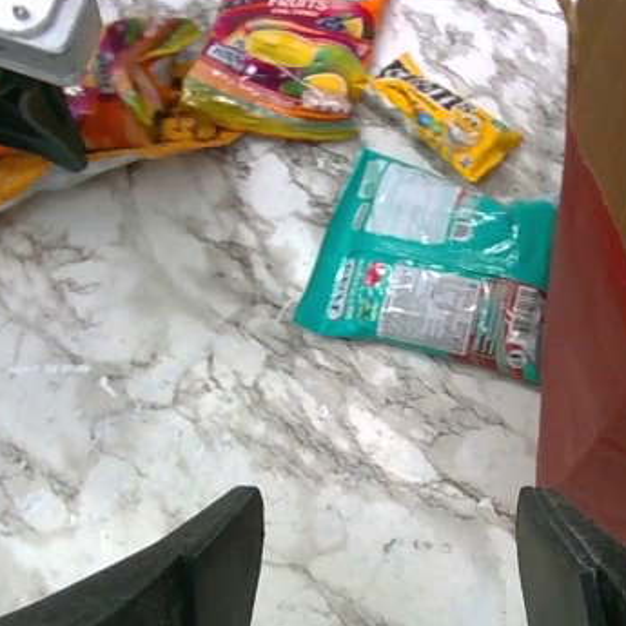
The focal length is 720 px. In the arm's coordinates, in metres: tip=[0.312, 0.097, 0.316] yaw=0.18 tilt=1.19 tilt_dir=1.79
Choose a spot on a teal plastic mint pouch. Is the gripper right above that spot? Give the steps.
Teal plastic mint pouch: pixel (432, 267)
Going straight down, the gripper lands at: (450, 592)
Gap right in the image ≈ -0.005 m
Gap up in the image ≈ 0.200 m
Image right, in the arm's axes = (cos(yaw), sin(yaw)) = (cos(0.18), sin(0.18)) = (0.984, 0.179)
Image up, in the arm's axes = (-sin(yaw), cos(yaw)) = (-0.179, 0.984)
Move = gap right × image right + gap up × image up = -0.005 × (0.984, 0.179) + 0.200 × (-0.179, 0.984) = (-0.041, 0.196) m
Target = tip + move = (0.312, 0.097) + (-0.041, 0.196) = (0.271, 0.293) m
Distance to move = √((-0.041)² + 0.196²) = 0.200 m
Lined up (within 0.02 m)? 0.200 ≥ 0.02, so no
